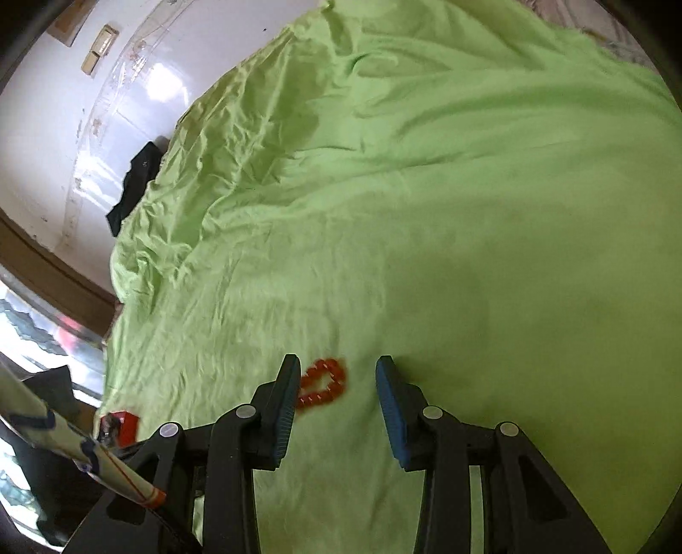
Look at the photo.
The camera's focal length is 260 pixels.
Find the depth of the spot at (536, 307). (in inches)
I'd say 3.4 inches.
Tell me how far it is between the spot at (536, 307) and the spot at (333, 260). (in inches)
About 5.5 inches apart.
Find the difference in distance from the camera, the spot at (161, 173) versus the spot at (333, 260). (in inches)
It's 7.3 inches farther away.
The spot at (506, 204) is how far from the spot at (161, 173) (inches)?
Straight line: 20.9 inches.
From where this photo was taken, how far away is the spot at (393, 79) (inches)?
The depth is 6.2 inches.
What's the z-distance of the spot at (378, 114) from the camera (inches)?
7.1 inches or so.
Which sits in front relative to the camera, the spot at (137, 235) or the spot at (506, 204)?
The closer one is the spot at (506, 204).
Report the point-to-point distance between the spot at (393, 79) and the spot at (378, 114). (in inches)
Looks like 1.4 inches.
